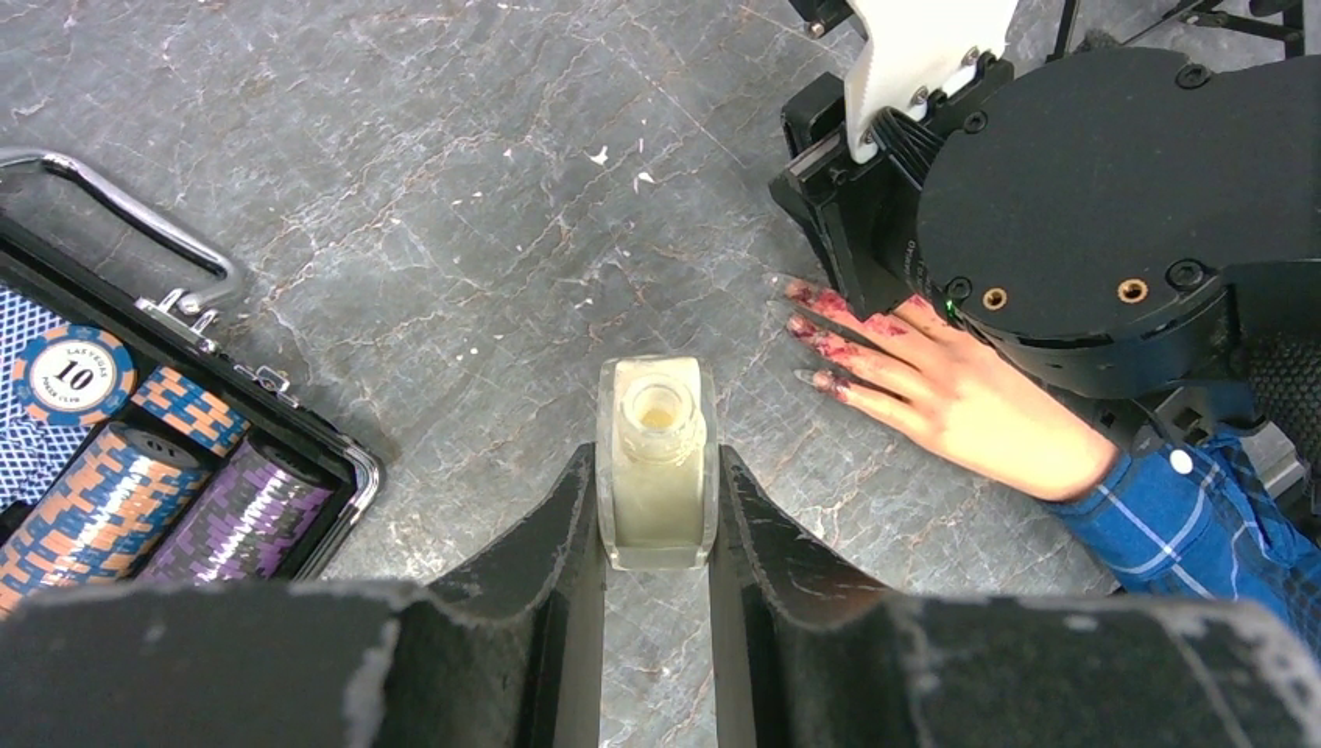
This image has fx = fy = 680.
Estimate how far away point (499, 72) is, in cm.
33.8
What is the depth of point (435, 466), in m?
0.31
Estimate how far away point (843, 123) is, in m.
0.21
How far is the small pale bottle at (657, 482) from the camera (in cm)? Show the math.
Real size ≈ 4.1 cm
Edges: (657, 356), (657, 569)
Size in pixels = 569 - 356 = 213 px
Depth = focal length × real size / size in pixels = 680 × 4.1 / 213 = 13.1 cm
